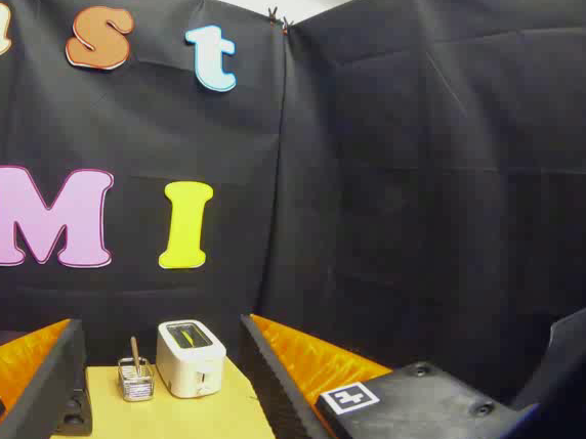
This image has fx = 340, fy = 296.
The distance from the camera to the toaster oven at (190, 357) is sixty-seven centimetres.
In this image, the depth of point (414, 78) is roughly ninety-three centimetres.
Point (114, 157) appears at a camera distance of eighty-two centimetres.
